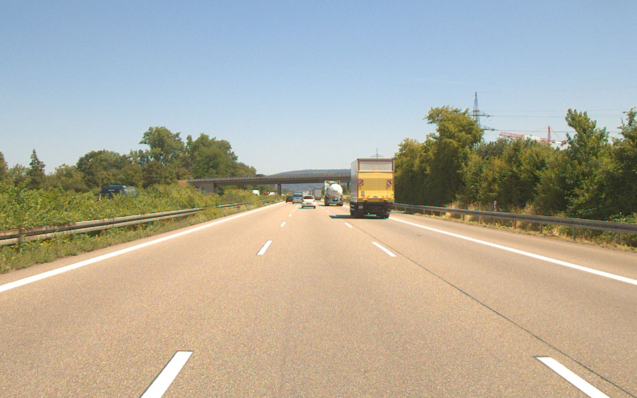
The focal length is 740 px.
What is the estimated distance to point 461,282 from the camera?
13166 mm

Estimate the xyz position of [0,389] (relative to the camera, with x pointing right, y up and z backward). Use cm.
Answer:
(-244, -140, -570)

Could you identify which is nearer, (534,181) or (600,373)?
(600,373)

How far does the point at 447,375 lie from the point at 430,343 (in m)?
1.32

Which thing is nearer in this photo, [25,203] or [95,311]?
[95,311]

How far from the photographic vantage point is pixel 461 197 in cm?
6101

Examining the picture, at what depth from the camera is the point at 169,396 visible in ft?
18.8

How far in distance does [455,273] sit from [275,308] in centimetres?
586

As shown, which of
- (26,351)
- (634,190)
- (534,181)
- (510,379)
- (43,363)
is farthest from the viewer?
(534,181)

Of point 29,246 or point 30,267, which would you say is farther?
point 29,246

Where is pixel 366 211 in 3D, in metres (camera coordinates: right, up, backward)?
(3.40, -0.84, -52.12)

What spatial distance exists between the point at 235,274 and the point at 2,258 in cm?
449

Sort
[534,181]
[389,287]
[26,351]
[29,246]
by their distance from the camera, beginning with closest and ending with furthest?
[26,351]
[389,287]
[29,246]
[534,181]

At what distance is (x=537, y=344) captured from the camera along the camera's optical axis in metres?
7.73

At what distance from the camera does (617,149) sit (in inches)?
1203

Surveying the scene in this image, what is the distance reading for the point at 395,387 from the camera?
605 centimetres

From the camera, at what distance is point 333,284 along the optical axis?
1291 centimetres

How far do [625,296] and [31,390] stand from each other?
9.13m

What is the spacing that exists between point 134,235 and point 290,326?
1718cm

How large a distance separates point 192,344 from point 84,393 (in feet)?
6.21

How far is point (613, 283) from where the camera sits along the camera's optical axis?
13.3 metres

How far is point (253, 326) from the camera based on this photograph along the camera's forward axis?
8.69 m

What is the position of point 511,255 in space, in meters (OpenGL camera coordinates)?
(5.11, -1.41, -19.58)
